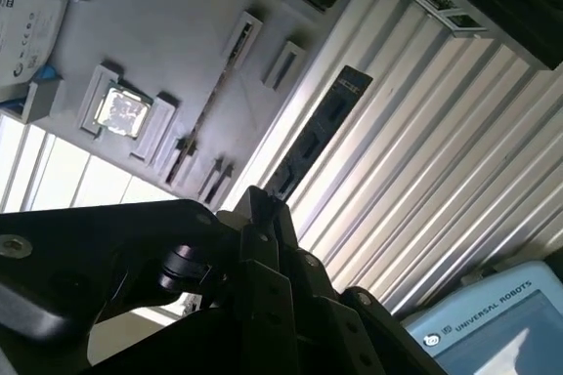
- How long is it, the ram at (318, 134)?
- 0.054 m
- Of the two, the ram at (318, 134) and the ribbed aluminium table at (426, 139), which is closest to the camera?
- The ram
